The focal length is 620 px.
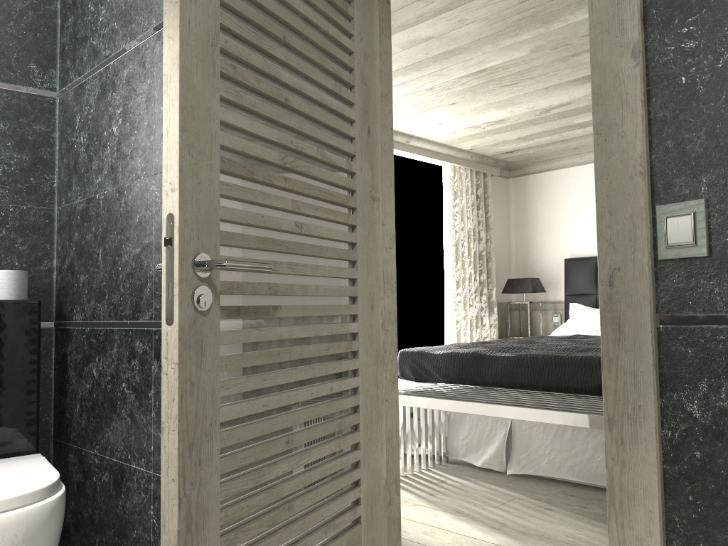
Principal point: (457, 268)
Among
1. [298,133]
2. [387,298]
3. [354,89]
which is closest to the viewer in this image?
[298,133]

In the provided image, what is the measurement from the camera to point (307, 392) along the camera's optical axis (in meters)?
1.96

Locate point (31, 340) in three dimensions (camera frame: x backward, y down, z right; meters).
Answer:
(-2.72, 0.31, -1.86)

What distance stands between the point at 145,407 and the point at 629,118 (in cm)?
199

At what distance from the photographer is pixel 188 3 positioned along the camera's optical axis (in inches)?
61.0

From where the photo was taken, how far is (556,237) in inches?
289

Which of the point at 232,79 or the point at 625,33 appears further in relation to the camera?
the point at 232,79

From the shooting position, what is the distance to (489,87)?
4.81 metres

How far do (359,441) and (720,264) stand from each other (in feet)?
4.70

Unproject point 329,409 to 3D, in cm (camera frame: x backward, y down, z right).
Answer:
(-207, 47, -43)

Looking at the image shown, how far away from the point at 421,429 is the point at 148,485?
7.22 feet

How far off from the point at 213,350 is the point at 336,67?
1.13 metres

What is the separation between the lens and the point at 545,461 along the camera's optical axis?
3.90 m

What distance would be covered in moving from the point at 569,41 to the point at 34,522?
3677 millimetres

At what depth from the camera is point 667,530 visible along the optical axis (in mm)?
1444

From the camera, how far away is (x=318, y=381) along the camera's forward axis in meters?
2.06

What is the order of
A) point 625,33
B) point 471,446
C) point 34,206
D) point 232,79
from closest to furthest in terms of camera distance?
point 625,33, point 232,79, point 34,206, point 471,446

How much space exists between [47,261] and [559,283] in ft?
17.5

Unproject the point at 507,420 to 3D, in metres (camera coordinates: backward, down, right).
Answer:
(-4.12, 1.01, 0.34)

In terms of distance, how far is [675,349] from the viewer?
1.44 metres

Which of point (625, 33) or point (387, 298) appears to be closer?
point (625, 33)

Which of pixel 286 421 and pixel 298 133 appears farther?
pixel 298 133

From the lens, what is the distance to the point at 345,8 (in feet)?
7.51
